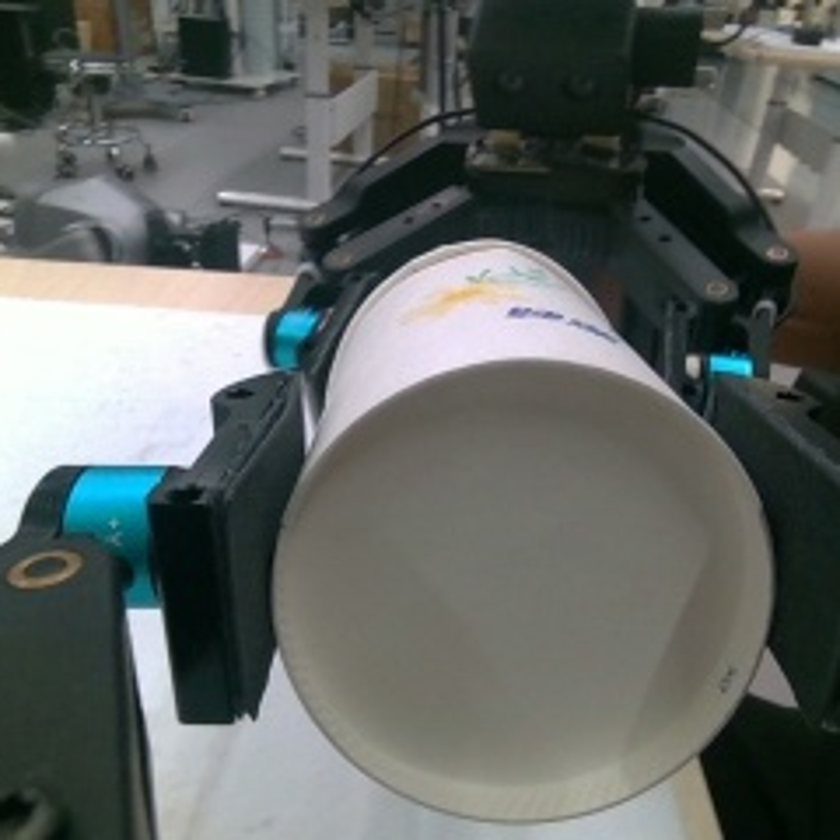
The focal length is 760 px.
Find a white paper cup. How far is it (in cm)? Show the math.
Pixel: (523, 572)
Edge pixels: (315, 722), (672, 398)
Size in the image = sqrt((672 - 315)^2 + (722 - 398)^2) = 482 px
Actual size: about 5.3 cm
Distance from the camera = focal length * actual size / size in the image = 760 * 5.3 / 482 = 8.4 cm
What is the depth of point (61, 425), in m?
0.37
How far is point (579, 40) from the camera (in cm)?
18.5
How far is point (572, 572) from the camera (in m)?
0.08
